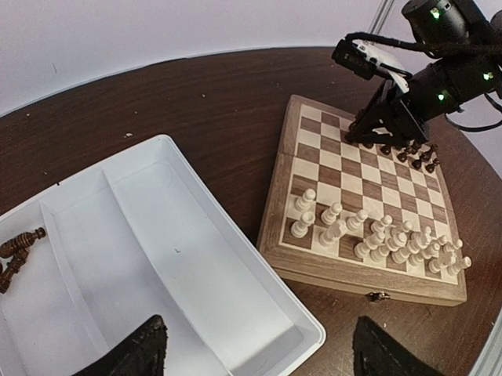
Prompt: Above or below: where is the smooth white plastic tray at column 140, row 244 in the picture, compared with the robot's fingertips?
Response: above

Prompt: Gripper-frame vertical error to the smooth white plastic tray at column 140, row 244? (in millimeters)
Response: down 60 millimeters

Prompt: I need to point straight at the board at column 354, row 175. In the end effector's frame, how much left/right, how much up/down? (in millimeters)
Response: right 122 millimeters / down 24 millimeters

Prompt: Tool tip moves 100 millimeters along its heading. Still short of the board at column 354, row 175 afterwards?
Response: yes

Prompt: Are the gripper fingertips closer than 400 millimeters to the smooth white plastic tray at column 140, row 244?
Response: yes

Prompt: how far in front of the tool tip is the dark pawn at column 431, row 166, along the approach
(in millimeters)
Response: 294 millimeters

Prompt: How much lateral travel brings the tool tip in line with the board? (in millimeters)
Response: right 122 millimeters

